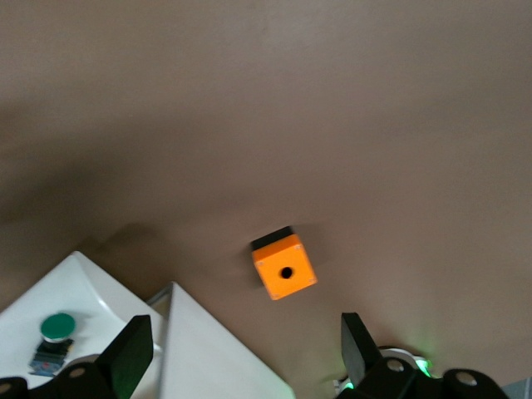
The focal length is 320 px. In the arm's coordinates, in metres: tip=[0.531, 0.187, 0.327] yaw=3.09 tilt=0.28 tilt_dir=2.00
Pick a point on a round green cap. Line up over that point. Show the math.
Round green cap: at (58, 327)
Where the gripper would land: (228, 162)
Error right in the image ≈ -0.223 m
Error up in the image ≈ -0.176 m
Image right, in the arm's axes = (cos(yaw), sin(yaw)) = (cos(3.09), sin(3.09)) = (-0.999, 0.052)
Image up, in the arm's axes = (-sin(yaw), cos(yaw)) = (-0.052, -0.999)
Move = error right * image right + error up * image up = -0.223 * (-0.999, 0.052) + (-0.176) * (-0.052, -0.999) = (0.232, 0.164) m
Target = tip + move = (0.531, 0.187) + (0.232, 0.164) = (0.763, 0.351) m
Length of the move = sqrt(0.232^2 + 0.164^2) = 0.284 m
Lined up already (within 0.02 m)? 0.284 >= 0.02, so no
